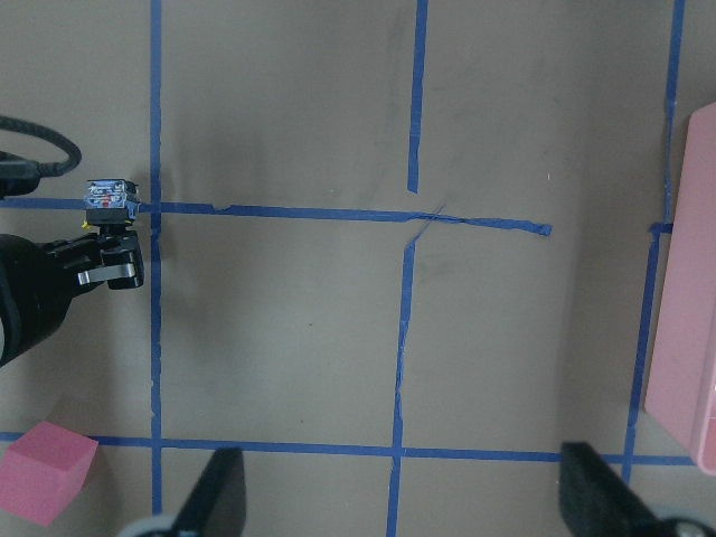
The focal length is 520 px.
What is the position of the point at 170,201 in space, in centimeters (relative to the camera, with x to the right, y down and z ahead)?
(-17.9, -6.5, 49.3)

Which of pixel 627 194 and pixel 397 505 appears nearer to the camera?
pixel 627 194

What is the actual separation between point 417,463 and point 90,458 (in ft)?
1.07

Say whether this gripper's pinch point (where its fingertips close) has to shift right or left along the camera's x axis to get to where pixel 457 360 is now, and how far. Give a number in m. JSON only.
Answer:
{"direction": "right", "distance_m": 0.084}

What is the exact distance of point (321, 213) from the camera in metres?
0.50

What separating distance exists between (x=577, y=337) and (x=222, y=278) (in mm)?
354

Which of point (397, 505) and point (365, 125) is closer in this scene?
point (365, 125)

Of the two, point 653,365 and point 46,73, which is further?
point 653,365

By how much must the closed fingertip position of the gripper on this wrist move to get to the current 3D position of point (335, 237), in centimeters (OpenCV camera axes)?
(-3.6, -8.9, 33.8)

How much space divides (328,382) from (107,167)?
295 mm

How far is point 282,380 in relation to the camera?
51.8cm

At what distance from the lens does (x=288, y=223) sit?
1.630 feet

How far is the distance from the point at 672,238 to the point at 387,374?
303 millimetres

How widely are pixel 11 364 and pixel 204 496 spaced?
1.656ft

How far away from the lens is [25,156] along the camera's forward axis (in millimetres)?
486

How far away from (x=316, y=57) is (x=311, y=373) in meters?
0.30

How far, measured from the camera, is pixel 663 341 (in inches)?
19.45

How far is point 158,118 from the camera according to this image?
48.3 cm

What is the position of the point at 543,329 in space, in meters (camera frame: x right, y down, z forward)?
(0.181, 0.058, 0.511)

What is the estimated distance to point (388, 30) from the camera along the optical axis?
47.3cm

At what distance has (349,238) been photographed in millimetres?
499

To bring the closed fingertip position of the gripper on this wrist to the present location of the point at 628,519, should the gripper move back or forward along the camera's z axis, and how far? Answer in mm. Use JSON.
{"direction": "back", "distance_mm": 51}

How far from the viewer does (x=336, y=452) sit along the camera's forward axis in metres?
0.53

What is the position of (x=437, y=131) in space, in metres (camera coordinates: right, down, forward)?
(0.073, -0.130, 0.486)

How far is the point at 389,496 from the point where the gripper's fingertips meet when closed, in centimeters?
41.4
